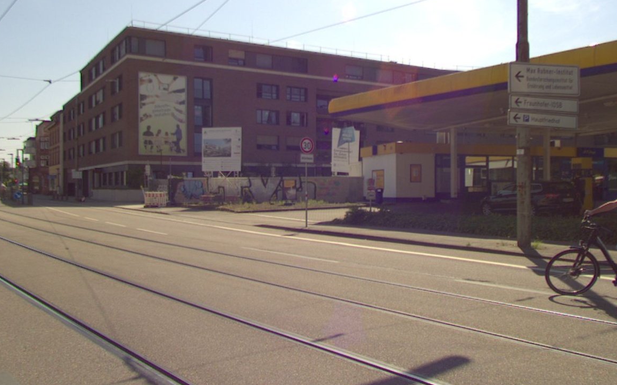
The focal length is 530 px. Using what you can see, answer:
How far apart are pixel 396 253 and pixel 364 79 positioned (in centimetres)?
5784

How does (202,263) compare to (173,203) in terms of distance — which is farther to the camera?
(173,203)

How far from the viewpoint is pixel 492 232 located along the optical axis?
16133 mm

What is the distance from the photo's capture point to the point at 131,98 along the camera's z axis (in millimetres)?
54026

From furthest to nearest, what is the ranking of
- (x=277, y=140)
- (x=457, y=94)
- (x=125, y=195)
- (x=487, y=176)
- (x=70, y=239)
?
(x=277, y=140) → (x=125, y=195) → (x=487, y=176) → (x=457, y=94) → (x=70, y=239)

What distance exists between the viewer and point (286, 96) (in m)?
62.4

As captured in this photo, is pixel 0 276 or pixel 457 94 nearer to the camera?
pixel 0 276

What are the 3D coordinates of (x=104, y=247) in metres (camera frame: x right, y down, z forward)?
(-5.24, 1.36, 13.65)

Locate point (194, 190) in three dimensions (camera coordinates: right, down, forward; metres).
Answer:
(-8.47, -0.13, 39.34)

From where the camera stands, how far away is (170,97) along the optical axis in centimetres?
5595

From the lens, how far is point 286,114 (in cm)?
6257

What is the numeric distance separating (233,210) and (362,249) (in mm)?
18846

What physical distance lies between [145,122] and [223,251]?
45.5 meters

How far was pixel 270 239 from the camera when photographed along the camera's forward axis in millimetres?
16308

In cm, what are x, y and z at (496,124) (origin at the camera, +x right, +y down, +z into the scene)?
(1066, -376, 2999)

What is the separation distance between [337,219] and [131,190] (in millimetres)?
33377

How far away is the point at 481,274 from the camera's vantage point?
9136 millimetres

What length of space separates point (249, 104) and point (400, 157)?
3219 centimetres

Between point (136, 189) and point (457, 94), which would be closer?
point (457, 94)

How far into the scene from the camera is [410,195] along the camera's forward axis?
31520 mm

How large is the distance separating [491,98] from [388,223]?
657 centimetres

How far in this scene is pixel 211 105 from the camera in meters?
58.2

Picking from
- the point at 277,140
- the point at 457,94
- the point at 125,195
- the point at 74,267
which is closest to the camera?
the point at 74,267
